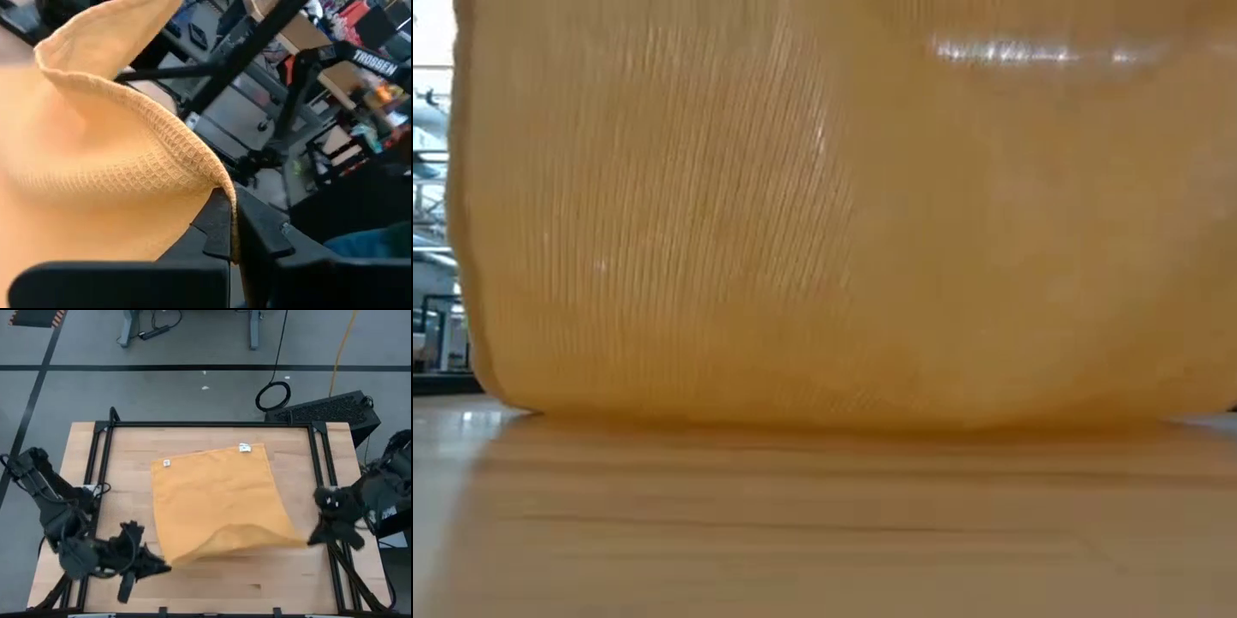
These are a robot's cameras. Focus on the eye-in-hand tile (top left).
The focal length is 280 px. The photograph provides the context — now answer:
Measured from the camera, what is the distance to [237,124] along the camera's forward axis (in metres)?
3.125

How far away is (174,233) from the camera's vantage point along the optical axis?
138 millimetres

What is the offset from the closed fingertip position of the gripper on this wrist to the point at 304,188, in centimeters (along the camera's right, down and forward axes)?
(123.7, 40.7, 339.4)

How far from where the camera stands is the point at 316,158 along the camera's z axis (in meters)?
3.492

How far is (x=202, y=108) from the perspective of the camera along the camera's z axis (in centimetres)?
66.7

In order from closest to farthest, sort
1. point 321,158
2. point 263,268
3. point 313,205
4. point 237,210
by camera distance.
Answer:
point 263,268
point 237,210
point 313,205
point 321,158

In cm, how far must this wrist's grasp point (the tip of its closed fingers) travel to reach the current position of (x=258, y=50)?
51.8

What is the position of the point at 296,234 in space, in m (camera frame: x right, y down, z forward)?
(0.022, 0.020, 0.068)

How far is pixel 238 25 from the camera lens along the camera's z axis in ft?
6.869

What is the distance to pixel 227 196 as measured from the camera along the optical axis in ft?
0.316

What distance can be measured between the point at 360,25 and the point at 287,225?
3788mm

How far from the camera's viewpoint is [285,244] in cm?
6.3

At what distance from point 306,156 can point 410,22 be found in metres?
1.839

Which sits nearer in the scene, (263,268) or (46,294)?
(46,294)

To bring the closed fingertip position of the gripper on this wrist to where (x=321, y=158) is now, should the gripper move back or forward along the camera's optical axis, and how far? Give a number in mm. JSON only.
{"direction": "forward", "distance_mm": 3381}

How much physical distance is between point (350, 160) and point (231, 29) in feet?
7.203

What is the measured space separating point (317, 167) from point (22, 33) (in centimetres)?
339.6

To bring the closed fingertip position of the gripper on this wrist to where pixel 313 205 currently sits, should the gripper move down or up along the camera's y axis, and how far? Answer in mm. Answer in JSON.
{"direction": "down", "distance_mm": 465}

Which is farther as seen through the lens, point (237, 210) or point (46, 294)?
point (237, 210)

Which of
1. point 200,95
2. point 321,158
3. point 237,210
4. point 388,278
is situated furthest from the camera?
point 321,158

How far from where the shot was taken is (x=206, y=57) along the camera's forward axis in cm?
110.4

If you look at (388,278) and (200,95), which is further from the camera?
(200,95)

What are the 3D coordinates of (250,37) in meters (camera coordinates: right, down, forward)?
(0.090, -0.232, 0.556)

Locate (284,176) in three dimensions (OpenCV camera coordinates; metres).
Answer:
(0.958, 0.276, 3.368)

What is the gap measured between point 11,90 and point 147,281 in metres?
0.619

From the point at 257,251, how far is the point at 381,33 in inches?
150.06

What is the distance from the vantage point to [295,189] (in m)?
3.341
